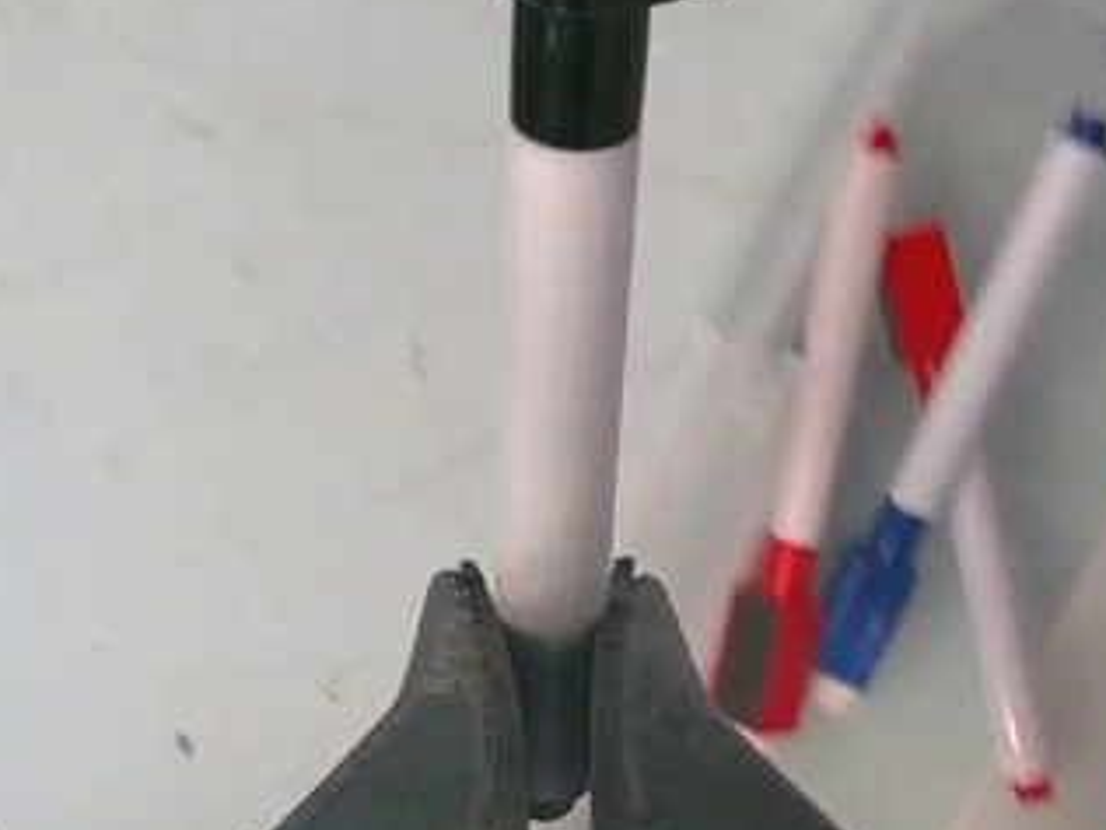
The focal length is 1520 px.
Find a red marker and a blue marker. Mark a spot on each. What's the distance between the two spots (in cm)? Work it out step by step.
Red marker: pixel (922, 267), depth ≈ 25.7 cm
Blue marker: pixel (869, 586), depth ≈ 25.8 cm
Gap across the image ≈ 5.5 cm
Depth gap = 25.8 − 25.7 = 0.1 cm
Straight-line distance = √(gap across the image² + depth gap²) = √(5.5² + 0.1²) = 5.5 cm
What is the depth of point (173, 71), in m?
0.272
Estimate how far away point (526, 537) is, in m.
0.121
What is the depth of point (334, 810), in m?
0.088
